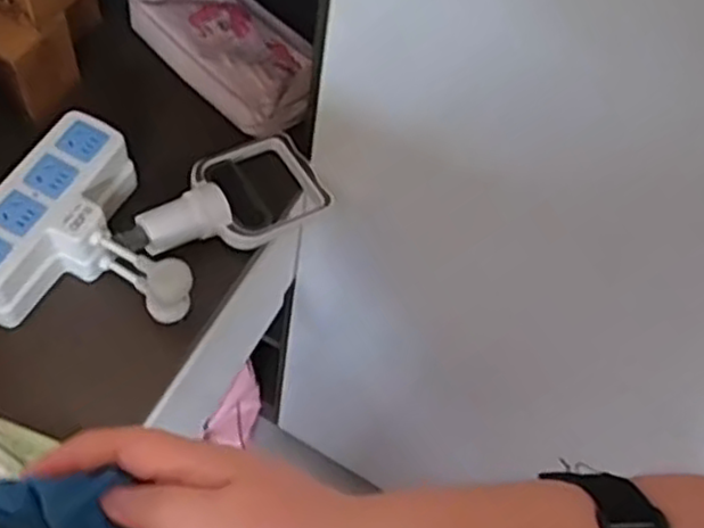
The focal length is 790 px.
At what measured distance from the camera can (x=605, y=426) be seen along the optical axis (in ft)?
2.68

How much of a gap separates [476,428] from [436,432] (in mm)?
73

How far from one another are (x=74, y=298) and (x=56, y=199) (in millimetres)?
97

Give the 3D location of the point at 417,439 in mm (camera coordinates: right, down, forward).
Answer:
(84, 228, 1016)

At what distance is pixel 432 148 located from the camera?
75.8cm

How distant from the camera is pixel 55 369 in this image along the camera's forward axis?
672 millimetres

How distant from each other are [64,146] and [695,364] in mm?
576

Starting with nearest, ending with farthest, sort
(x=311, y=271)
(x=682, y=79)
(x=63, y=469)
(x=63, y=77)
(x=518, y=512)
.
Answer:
(x=63, y=469)
(x=518, y=512)
(x=682, y=79)
(x=63, y=77)
(x=311, y=271)

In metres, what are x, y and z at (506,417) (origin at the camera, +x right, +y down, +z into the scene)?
(0.170, 0.170, 0.879)

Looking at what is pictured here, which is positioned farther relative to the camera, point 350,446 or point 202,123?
point 350,446

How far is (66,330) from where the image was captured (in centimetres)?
67.5

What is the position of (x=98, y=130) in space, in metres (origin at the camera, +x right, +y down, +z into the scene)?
(-0.213, -0.112, 0.660)

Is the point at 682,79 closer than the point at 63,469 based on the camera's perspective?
No

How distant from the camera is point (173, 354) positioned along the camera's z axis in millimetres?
698

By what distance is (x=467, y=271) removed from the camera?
83.1cm

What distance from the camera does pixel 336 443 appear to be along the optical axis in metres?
1.22

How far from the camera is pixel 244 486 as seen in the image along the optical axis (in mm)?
309

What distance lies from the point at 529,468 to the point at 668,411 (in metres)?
0.18

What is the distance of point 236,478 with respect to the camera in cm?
31.0

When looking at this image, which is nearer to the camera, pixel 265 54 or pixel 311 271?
pixel 265 54

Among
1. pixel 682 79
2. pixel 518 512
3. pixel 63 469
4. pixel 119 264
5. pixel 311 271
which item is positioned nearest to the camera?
pixel 63 469

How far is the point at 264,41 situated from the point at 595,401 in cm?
48.6

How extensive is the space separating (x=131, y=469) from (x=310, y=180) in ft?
1.44
